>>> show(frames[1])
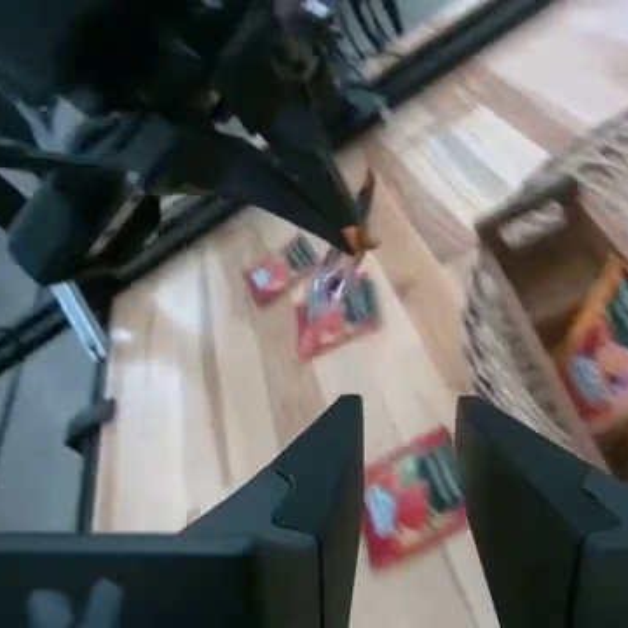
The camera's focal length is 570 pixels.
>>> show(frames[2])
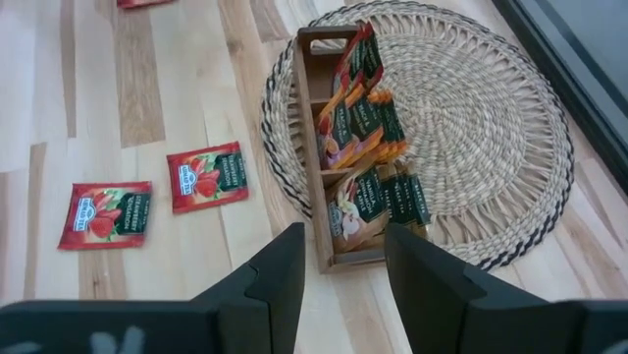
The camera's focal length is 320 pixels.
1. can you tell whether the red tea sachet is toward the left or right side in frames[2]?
Left
